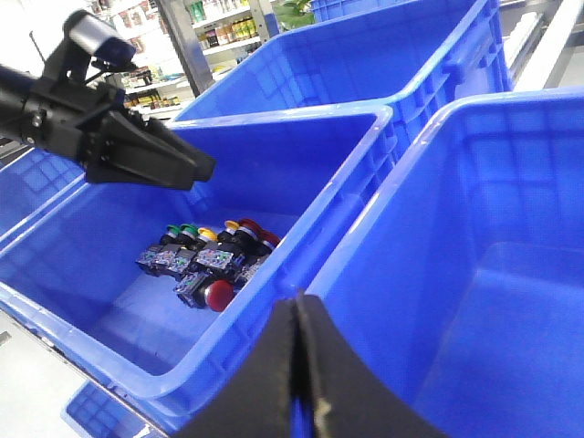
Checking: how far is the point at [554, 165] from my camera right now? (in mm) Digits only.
368
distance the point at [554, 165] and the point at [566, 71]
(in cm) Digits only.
47.5
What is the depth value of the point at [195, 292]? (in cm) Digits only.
56.9
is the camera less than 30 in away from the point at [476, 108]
yes
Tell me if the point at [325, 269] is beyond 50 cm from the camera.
no
